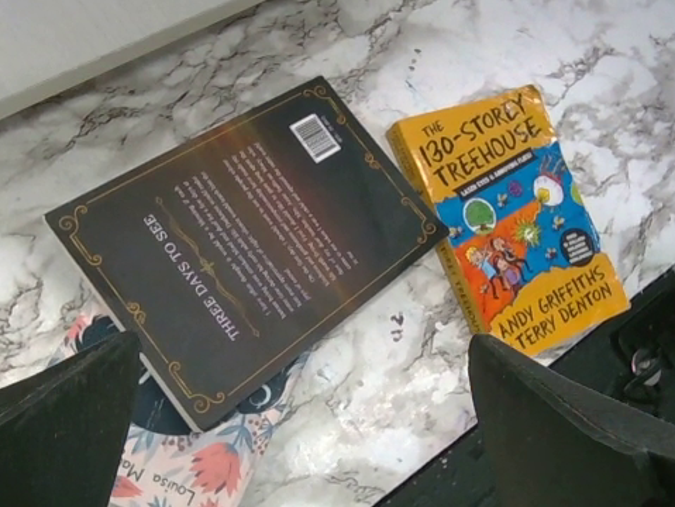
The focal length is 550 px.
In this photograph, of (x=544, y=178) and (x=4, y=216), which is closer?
(x=4, y=216)

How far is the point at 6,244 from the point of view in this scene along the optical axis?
1.047 feet

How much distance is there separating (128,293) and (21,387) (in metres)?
0.206

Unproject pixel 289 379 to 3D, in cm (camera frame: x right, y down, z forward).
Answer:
(-2.9, 7.7, 33.3)

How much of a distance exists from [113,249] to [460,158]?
25.9cm

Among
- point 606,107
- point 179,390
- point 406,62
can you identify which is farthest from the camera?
point 606,107

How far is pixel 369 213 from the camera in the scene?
0.372 meters

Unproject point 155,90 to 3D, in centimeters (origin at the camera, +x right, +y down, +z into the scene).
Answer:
(-12.4, -11.1, 37.9)

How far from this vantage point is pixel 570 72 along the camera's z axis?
0.530 meters

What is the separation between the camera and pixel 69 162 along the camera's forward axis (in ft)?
1.132

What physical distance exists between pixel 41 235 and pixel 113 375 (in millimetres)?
239

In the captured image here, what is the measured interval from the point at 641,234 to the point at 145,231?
1.413 feet

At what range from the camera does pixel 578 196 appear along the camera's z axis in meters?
0.450

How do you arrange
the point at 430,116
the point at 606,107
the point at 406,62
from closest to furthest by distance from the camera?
the point at 430,116 → the point at 406,62 → the point at 606,107

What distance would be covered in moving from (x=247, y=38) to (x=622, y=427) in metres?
0.397

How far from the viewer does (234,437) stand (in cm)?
31.1

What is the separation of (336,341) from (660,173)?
0.377m

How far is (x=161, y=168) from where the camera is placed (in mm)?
328

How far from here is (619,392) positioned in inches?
17.41

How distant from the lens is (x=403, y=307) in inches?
15.70

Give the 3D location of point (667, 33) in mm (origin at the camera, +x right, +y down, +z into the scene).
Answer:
(354, -236, 603)

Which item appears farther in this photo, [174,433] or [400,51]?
[400,51]

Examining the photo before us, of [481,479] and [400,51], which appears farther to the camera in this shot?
[400,51]
